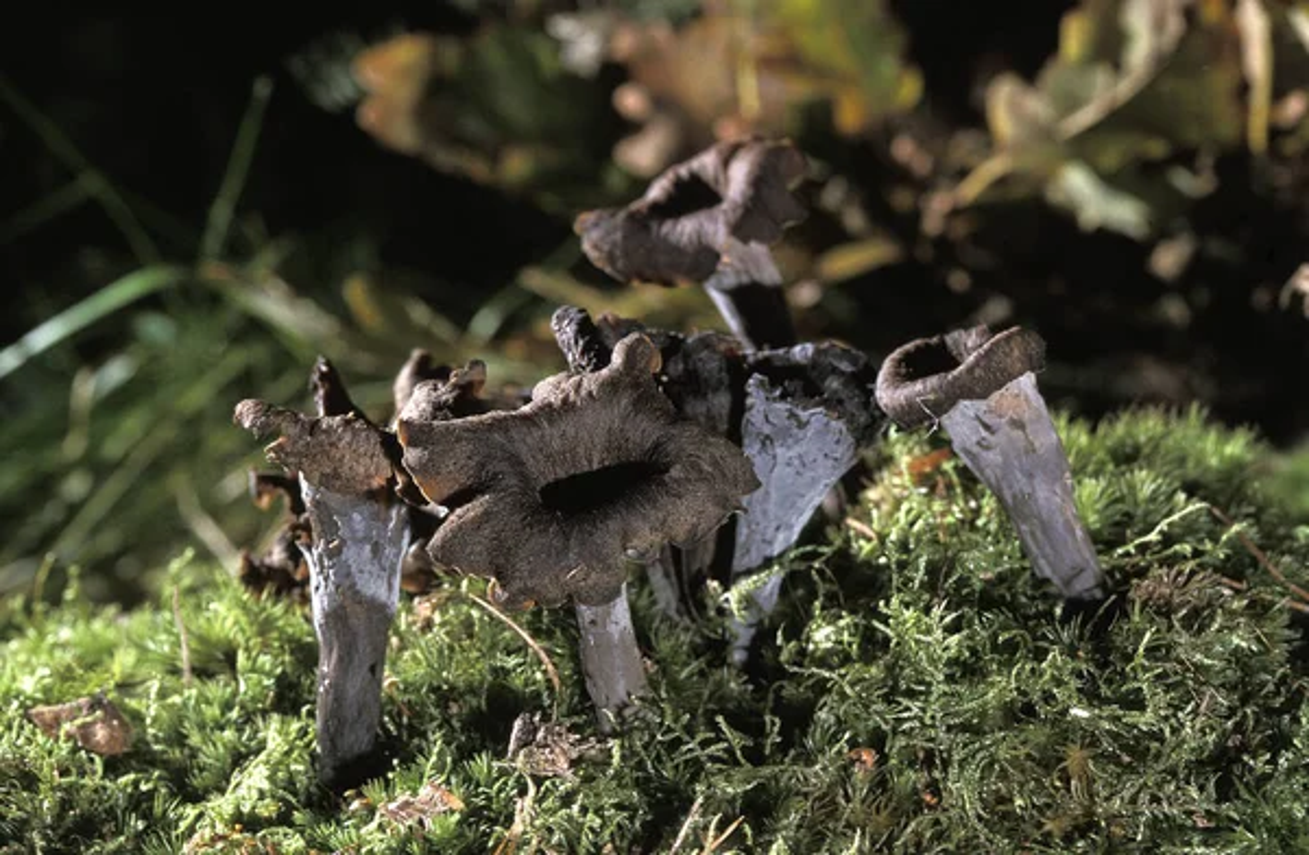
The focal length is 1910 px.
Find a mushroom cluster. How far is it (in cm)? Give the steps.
Pixel: (633, 454)
Opposite edges: (247, 566), (1039, 336)
Span in pixels = √((1039 - 247)² + (566 - 336)²) = 825 px
Actual span ≈ 13.6 cm
Distance = focal length · actual span / span in pixels = 1910 · 13.6 / 825 = 31.5 cm
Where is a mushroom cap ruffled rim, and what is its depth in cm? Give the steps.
Pixel: (954, 371)
Opposite edges: (878, 398), (1043, 341)
Span in pixels = √((1043 - 878)² + (398 - 341)²) = 175 px
Actual span ≈ 2.7 cm
Distance = focal length · actual span / span in pixels = 1910 · 2.7 / 175 = 29.5 cm
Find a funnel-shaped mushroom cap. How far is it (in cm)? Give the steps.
Pixel: (574, 480)
Opposite edges: (430, 498), (740, 454)
Span in pixels = √((740 - 430)² + (498 - 454)²) = 313 px
Actual span ≈ 4.8 cm
Distance = focal length · actual span / span in pixels = 1910 · 4.8 / 313 = 29.3 cm
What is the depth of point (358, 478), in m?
0.306
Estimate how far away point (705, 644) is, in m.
0.339
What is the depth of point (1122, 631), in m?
0.319
